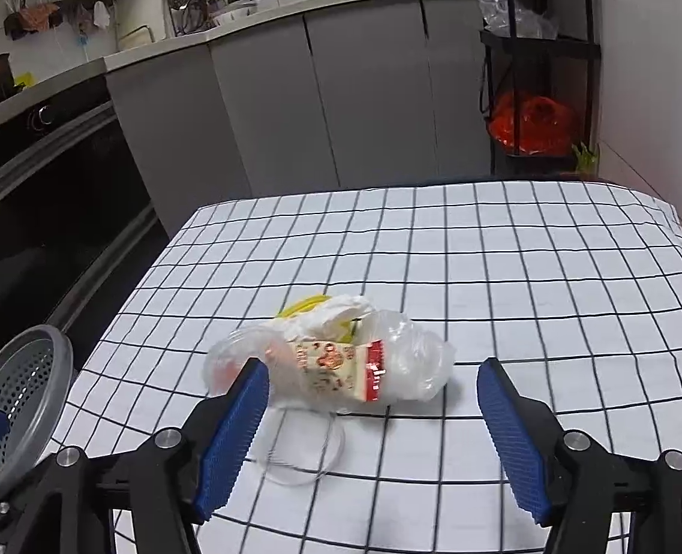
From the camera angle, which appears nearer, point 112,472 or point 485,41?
point 112,472

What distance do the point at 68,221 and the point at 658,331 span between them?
3.055ft

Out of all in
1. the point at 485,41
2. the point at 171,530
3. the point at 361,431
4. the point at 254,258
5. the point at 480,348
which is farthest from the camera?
the point at 485,41

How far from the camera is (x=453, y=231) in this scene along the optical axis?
0.395 metres

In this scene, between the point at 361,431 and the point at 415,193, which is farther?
the point at 415,193

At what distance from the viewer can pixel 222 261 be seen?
0.451m

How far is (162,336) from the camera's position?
14.29 inches

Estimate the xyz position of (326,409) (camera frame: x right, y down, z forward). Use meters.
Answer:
(-0.012, 0.094, 0.250)

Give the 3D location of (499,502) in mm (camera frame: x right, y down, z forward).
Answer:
(92, 135, 175)

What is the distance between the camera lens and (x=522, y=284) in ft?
1.014

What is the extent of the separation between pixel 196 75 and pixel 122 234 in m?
0.586

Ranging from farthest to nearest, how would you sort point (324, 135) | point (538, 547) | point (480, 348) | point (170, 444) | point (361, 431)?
point (324, 135), point (480, 348), point (361, 431), point (538, 547), point (170, 444)

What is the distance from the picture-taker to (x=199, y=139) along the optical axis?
3.420ft

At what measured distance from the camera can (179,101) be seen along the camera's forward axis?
3.048ft

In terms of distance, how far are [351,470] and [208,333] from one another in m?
0.205

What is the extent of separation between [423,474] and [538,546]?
0.289 ft

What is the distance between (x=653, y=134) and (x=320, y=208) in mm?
565

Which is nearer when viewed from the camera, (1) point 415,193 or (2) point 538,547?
(2) point 538,547

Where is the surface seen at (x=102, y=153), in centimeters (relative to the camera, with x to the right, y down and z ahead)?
(-55.2, -28.0, 68.2)

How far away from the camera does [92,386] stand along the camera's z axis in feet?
1.053

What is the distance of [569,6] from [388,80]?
58.9cm

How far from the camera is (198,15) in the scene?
1.237 metres

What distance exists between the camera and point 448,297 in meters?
0.319
